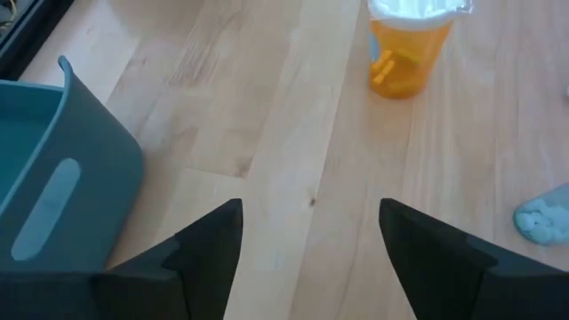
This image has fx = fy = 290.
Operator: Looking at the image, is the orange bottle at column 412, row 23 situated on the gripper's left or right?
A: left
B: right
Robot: B
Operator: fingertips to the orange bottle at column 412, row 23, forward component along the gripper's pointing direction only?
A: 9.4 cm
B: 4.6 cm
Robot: B
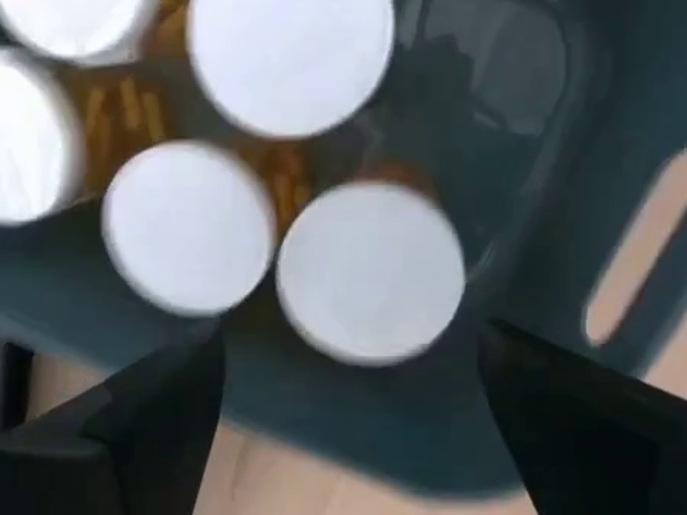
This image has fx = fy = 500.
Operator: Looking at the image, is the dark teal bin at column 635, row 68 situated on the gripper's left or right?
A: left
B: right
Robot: B
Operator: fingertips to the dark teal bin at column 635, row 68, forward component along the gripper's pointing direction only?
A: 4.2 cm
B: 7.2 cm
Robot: A
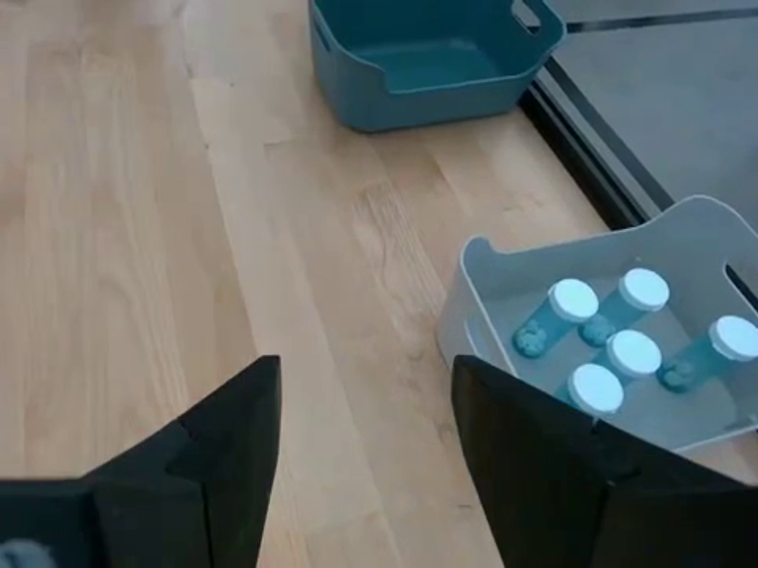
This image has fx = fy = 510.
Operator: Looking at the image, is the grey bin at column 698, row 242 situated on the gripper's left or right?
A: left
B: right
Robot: B
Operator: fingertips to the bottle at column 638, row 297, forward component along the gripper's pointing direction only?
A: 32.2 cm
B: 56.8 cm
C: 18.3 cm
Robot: C
